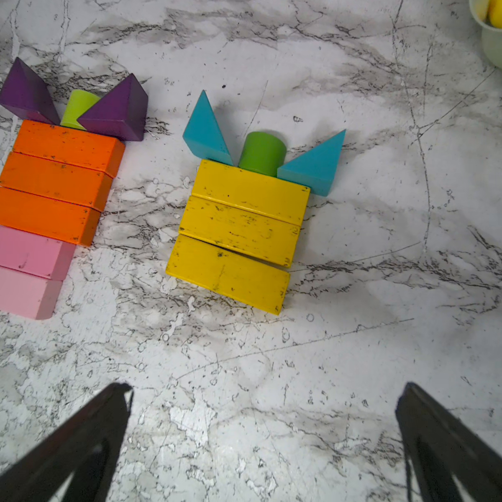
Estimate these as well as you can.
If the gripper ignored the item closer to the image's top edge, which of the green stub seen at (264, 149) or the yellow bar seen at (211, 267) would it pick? the yellow bar
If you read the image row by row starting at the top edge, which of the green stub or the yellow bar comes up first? the green stub
